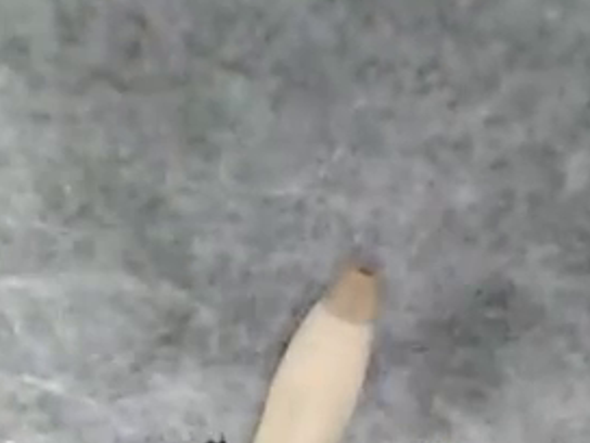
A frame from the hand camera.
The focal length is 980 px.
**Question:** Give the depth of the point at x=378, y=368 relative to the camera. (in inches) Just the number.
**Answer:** 5.0

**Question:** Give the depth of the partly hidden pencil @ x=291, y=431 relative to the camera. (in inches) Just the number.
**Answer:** 5.1

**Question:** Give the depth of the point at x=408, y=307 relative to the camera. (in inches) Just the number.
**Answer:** 4.9

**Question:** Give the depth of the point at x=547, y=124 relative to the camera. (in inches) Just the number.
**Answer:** 4.6

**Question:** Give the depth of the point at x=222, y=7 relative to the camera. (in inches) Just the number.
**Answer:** 4.5

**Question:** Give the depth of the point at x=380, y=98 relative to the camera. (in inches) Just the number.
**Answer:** 4.6

